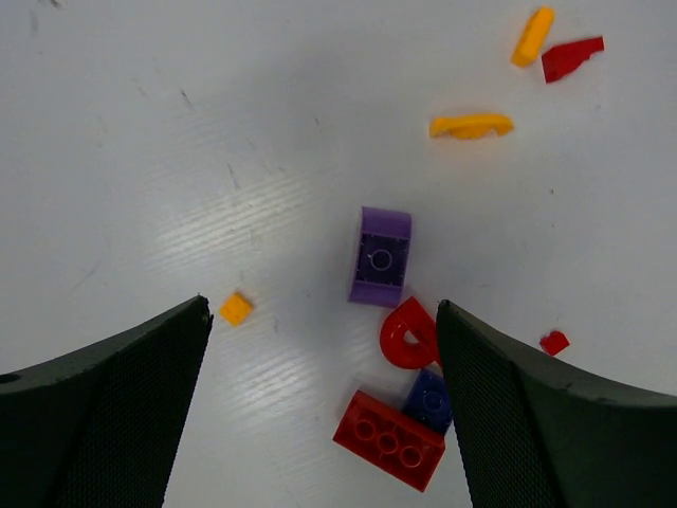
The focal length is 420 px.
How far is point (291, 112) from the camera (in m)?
0.266
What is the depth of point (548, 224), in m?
0.279
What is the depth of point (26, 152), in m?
0.261
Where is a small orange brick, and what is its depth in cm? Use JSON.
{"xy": [236, 309], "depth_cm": 26.9}
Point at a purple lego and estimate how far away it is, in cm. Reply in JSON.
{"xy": [386, 230], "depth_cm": 25.4}
